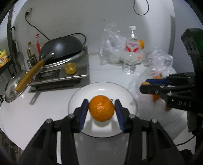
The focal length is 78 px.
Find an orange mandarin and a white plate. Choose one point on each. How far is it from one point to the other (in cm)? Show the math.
Orange mandarin: pixel (101, 107), depth: about 10.5 cm
White plate: pixel (78, 96), depth: about 22.5 cm
Offset in the image plane: about 6.8 cm
Depth offset = 22.5 - 10.5 = 12.0 cm
Distance = sqrt(offset in the image plane^2 + depth offset^2) = sqrt(6.8^2 + 12.0^2) = 13.8 cm
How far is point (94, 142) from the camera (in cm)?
13.7
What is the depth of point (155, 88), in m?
0.105
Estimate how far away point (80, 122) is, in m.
0.072
